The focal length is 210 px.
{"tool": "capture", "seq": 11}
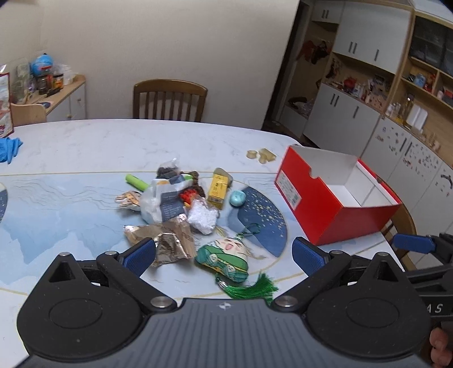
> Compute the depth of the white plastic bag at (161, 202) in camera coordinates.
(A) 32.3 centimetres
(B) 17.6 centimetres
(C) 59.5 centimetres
(A) 32.3 centimetres
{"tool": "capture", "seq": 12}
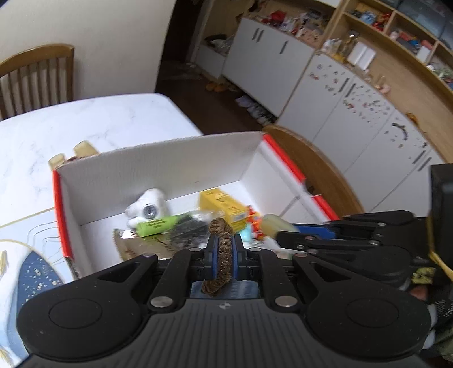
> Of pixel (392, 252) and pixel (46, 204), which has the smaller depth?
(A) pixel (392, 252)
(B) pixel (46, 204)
(A) pixel (392, 252)
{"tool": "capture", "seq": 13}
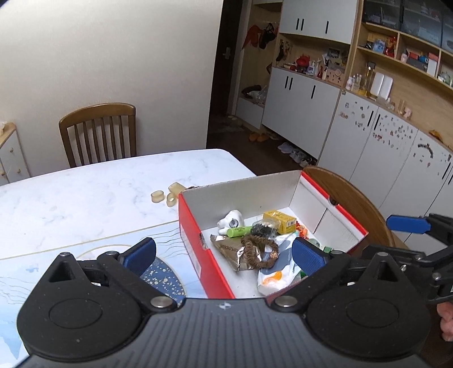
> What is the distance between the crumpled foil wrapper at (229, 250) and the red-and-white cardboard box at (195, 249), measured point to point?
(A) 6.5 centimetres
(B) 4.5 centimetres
(A) 6.5 centimetres
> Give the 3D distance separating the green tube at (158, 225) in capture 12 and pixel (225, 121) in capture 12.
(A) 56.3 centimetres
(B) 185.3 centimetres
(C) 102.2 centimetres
(B) 185.3 centimetres
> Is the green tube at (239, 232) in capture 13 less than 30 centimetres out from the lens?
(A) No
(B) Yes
(A) No
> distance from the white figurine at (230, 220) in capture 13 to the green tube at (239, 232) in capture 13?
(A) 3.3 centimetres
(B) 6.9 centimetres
(A) 3.3 centimetres
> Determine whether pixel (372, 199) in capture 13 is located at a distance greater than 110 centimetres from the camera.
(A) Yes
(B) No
(A) Yes
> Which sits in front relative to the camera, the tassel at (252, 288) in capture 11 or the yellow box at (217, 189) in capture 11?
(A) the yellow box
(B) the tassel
(B) the tassel
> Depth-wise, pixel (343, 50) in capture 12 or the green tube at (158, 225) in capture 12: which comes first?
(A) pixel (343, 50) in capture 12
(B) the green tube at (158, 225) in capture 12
(B) the green tube at (158, 225) in capture 12
